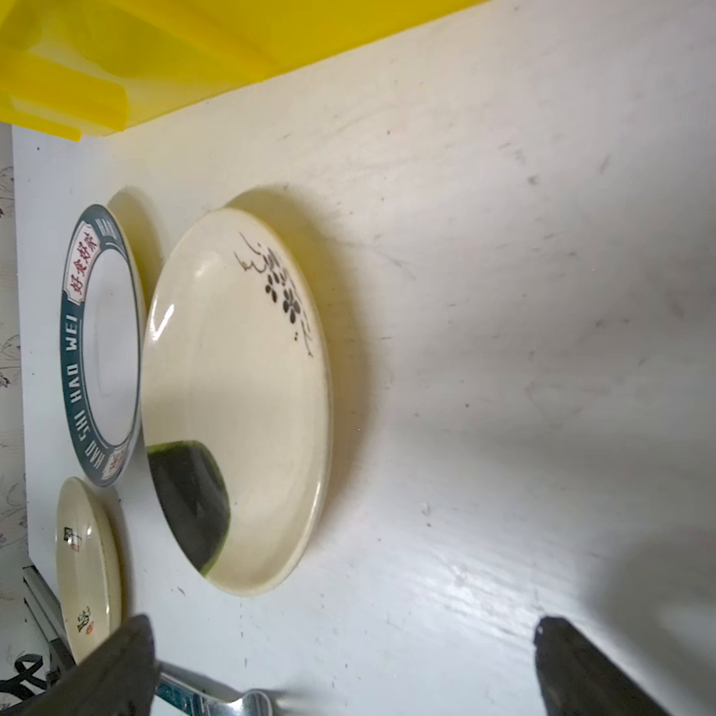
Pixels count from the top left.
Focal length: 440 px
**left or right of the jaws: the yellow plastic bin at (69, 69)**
Easy: left.

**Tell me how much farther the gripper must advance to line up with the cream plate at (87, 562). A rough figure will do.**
I'd say 0.23 m.

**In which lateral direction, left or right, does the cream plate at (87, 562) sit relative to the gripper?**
The cream plate at (87, 562)? left.

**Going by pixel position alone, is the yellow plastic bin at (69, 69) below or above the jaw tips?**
The yellow plastic bin at (69, 69) appears above the jaw tips in the picture.

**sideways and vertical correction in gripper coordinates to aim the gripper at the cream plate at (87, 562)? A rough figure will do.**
Move 0.23 m left and 0.22 m down.

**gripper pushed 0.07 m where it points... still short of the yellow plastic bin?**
Yes.

